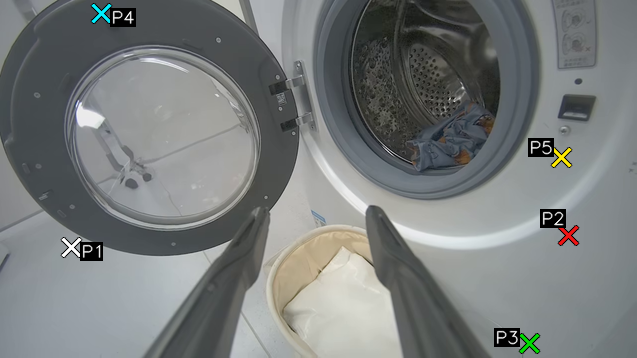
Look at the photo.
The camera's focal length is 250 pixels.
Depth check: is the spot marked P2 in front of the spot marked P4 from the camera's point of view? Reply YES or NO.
YES
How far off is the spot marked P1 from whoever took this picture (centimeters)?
102.1cm
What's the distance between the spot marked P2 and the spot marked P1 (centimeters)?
155.4cm
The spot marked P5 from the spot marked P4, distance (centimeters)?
58.3cm
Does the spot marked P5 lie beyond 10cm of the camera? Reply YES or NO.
YES
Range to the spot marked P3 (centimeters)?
34.4cm
